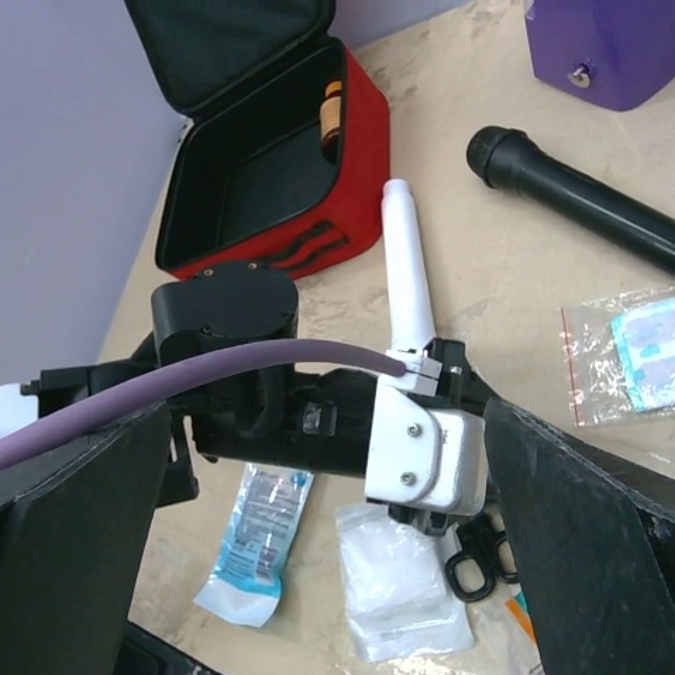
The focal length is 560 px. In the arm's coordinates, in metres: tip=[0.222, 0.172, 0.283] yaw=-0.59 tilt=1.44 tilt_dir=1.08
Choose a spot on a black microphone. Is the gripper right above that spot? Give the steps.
Black microphone: pixel (509, 162)
Going straight down, the gripper lands at: (596, 555)
Error right in the image ~ 0.016 m (measured in the arm's xy plane; from this camera angle, the point appears left of the landing spot)
Error up in the image ~ 0.282 m
Image right, in the arm's axes = (cos(yaw), sin(yaw)) = (cos(-0.59), sin(-0.59)) = (0.831, -0.556)
Image up, in the arm's axes = (-sin(yaw), cos(yaw)) = (0.556, 0.831)
Move = error right * image right + error up * image up = 0.016 * (0.831, -0.556) + 0.282 * (0.556, 0.831) = (0.170, 0.225) m
Target = tip + move = (0.222, 0.172) + (0.170, 0.225) = (0.392, 0.397) m
Length of the move = sqrt(0.170**2 + 0.225**2) = 0.282 m
Lined up (within 0.02 m)? 0.282 >= 0.02, so no
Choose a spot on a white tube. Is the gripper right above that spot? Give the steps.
White tube: pixel (406, 275)
Going straight down, the gripper lands at: (596, 555)
Error right in the image ~ -0.087 m
Error up in the image ~ 0.226 m
Image right, in the arm's axes = (cos(yaw), sin(yaw)) = (cos(-0.59), sin(-0.59)) = (0.831, -0.556)
Image up, in the arm's axes = (-sin(yaw), cos(yaw)) = (0.556, 0.831)
Move = error right * image right + error up * image up = -0.087 * (0.831, -0.556) + 0.226 * (0.556, 0.831) = (0.053, 0.236) m
Target = tip + move = (0.222, 0.172) + (0.053, 0.236) = (0.275, 0.408) m
Length of the move = sqrt(0.053**2 + 0.236**2) = 0.242 m
Lined up (within 0.02 m)? 0.242 >= 0.02, so no
